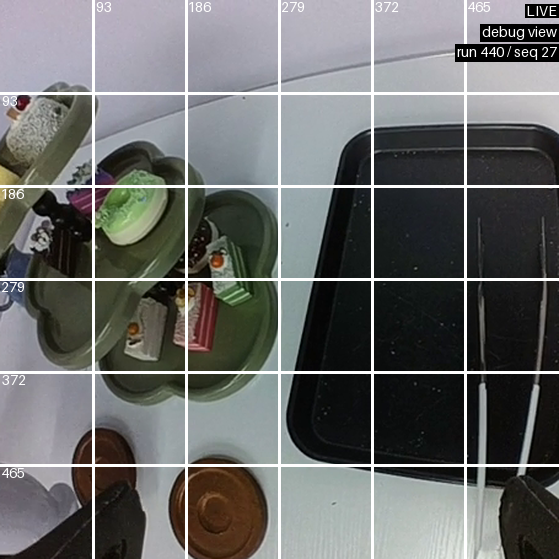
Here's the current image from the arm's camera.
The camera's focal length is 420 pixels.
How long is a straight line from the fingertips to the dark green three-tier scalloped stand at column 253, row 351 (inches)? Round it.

12 inches

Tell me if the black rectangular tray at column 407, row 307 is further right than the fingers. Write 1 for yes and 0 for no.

1

